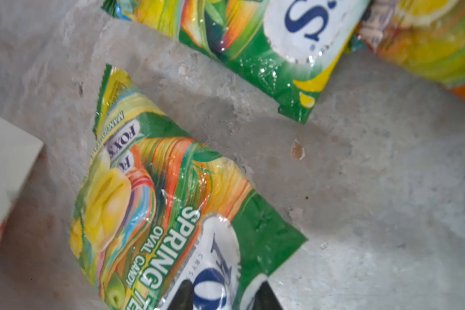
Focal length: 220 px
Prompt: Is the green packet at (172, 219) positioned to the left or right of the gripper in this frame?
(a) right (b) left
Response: b

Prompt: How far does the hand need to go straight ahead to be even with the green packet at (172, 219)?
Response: 2.1 centimetres

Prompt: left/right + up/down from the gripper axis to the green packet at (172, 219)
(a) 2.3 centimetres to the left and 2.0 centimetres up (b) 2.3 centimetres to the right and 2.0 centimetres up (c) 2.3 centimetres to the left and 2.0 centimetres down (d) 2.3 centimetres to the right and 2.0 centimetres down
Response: a

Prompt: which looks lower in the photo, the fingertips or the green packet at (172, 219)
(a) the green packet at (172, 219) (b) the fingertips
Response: b

